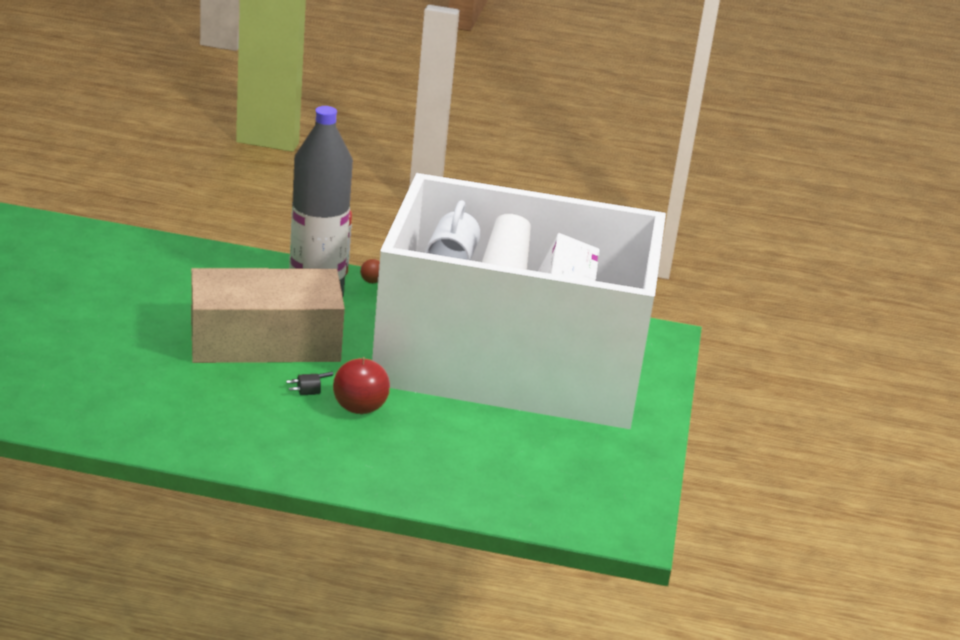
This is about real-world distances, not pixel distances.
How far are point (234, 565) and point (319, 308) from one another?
77.1 centimetres

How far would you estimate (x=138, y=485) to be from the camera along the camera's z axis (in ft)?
10.08

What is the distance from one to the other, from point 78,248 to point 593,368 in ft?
2.92

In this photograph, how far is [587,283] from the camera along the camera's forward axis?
2.19 m

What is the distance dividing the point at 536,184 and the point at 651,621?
5.813ft

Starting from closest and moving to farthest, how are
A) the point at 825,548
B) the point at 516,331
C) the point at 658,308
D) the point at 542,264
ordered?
1. the point at 516,331
2. the point at 542,264
3. the point at 825,548
4. the point at 658,308

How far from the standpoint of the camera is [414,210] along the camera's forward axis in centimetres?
238.4

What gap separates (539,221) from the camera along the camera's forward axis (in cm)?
243.1

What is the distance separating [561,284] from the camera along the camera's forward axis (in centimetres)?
219.7

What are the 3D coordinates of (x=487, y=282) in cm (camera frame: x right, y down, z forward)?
(1.0, -5.2, 221.4)

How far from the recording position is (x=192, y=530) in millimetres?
2973

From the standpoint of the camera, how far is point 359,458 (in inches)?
85.36

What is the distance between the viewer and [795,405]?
11.658 feet

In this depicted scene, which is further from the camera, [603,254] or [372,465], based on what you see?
[603,254]

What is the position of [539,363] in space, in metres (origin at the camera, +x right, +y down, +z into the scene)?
(0.084, 0.061, 2.264)

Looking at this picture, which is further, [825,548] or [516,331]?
[825,548]

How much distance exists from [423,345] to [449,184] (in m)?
0.28

